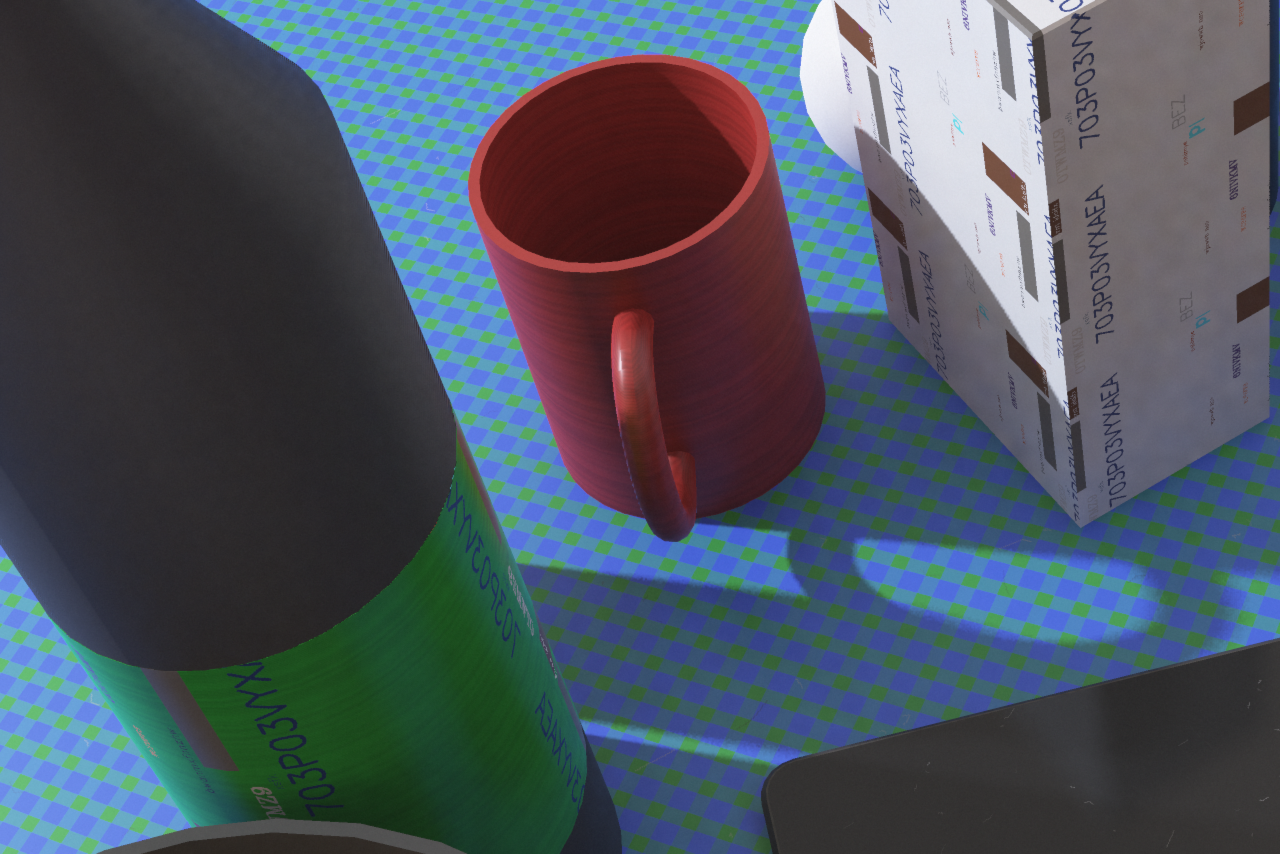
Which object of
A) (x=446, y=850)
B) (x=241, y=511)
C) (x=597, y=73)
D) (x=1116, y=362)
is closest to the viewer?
(x=241, y=511)

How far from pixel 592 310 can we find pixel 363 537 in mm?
157

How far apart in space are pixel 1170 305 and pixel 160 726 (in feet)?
0.844

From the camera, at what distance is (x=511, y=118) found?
1.971 ft

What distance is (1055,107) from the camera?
0.496 meters

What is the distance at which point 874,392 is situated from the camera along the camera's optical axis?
0.647 metres

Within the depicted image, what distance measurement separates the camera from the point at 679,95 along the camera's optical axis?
0.609 metres

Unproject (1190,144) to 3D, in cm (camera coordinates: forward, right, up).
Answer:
(52.6, 12.2, 6.3)

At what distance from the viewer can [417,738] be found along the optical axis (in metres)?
0.467

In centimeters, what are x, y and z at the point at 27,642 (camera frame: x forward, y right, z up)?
(65.1, -16.8, -5.9)

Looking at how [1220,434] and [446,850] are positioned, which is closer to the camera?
[446,850]

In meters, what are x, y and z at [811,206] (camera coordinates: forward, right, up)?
(0.697, 0.051, 0.065)

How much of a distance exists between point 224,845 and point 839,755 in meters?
0.167

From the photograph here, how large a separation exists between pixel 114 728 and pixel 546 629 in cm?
11.8

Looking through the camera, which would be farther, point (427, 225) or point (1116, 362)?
point (427, 225)

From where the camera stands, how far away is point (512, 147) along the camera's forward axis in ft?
1.986

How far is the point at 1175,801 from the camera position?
1.774ft

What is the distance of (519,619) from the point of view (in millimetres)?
491

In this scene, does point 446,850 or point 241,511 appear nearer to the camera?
point 241,511

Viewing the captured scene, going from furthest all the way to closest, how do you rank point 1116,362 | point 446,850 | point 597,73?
point 597,73 → point 1116,362 → point 446,850

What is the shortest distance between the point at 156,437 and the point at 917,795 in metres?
0.238

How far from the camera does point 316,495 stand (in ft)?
1.350

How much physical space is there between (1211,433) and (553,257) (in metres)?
0.179
